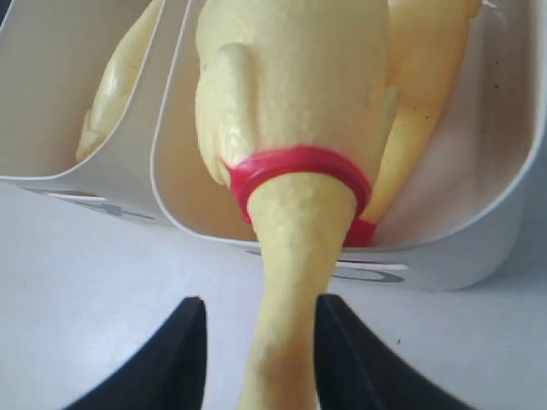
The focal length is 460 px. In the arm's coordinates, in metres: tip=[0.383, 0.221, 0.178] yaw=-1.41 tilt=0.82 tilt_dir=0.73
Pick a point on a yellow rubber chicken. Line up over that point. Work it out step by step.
Yellow rubber chicken: at (296, 108)
Where the gripper would land: (282, 331)
Error right in the picture ≈ -0.001 m
Error up in the picture ≈ 0.078 m
Picture right, in the arm's axes = (cos(yaw), sin(yaw)) = (cos(-1.41), sin(-1.41)) = (0.160, -0.987)
Picture up, in the arm's axes = (-sin(yaw), cos(yaw)) = (0.987, 0.160)
Move = error right · picture right + error up · picture up = -0.001 · (0.160, -0.987) + 0.078 · (0.987, 0.160) = (0.077, 0.013) m
New position = tip + move = (0.383, 0.221) + (0.077, 0.013) = (0.460, 0.234) m
Length of the move = √(0.077² + 0.013²) = 0.078 m
Lined up already (within 0.02 m)? 0.078 ≥ 0.02, so no
